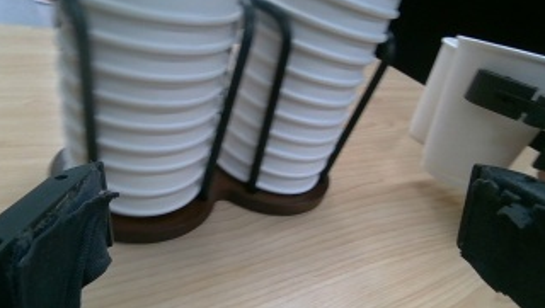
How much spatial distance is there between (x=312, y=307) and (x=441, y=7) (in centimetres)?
152.8

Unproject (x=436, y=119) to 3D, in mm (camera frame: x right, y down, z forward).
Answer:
(140, -29, 328)

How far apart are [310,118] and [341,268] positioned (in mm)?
97

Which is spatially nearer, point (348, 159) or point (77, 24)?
point (77, 24)

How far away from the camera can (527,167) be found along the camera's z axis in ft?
1.573

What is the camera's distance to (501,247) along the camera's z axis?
8.2 cm

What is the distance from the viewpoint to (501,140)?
30.1 centimetres

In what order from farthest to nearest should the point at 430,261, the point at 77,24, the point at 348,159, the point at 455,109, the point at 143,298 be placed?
the point at 348,159 > the point at 455,109 > the point at 430,261 > the point at 143,298 > the point at 77,24

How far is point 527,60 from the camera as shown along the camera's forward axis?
0.898 ft

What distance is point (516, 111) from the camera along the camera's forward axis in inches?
10.51

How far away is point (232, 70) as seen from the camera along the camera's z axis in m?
0.199

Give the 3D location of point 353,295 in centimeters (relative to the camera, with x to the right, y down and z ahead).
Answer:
(4.8, 8.5, 22.0)

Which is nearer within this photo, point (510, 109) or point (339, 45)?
point (339, 45)

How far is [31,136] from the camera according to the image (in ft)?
0.845

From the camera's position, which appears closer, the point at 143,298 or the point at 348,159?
the point at 143,298

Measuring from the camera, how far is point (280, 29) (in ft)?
0.668

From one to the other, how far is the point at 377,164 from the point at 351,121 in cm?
11.8

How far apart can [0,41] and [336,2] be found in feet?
1.196

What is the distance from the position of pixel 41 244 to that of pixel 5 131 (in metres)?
0.248

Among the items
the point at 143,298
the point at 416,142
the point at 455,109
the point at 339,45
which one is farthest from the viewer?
the point at 416,142

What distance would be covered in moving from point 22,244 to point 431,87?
44.5 cm

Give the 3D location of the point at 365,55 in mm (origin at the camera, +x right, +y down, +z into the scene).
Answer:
(54, -58, 226)

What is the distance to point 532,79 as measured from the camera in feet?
0.898
